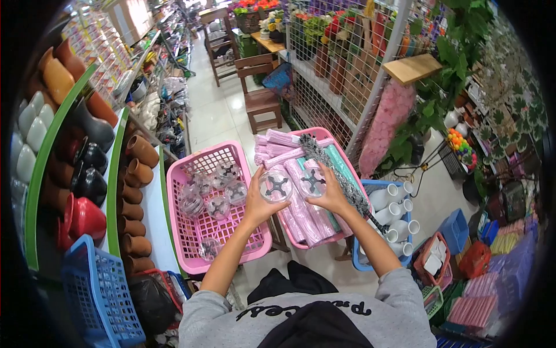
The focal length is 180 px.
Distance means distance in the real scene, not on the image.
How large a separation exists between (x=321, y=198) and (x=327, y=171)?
0.074 metres

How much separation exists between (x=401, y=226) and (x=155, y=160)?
1.355 metres

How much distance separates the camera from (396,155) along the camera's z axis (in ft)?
2.470

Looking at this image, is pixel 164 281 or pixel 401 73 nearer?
pixel 401 73

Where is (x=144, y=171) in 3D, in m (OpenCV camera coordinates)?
(-0.798, -0.008, 0.802)

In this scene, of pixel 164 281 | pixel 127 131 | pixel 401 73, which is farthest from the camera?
pixel 127 131

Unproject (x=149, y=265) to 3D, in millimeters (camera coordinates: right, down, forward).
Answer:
(-671, 470, 617)

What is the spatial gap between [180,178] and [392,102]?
87.5cm

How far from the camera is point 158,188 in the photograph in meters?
0.833

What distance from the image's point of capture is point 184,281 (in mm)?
634

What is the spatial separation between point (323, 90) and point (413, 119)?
59.3 cm

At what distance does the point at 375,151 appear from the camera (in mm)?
742

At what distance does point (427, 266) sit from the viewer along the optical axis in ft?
2.656

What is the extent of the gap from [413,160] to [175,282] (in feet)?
6.905

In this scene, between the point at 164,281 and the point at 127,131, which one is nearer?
the point at 164,281

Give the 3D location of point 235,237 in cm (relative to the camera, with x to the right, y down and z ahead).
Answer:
(-10.8, 15.1, 38.1)

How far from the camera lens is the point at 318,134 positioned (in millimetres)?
755

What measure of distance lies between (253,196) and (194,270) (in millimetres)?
313

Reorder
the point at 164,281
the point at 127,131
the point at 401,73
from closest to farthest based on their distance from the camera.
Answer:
the point at 401,73 < the point at 164,281 < the point at 127,131

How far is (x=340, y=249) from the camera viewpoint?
1.264m

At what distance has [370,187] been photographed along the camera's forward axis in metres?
0.840

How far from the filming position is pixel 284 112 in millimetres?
1757

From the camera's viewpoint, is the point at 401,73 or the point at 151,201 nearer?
the point at 401,73
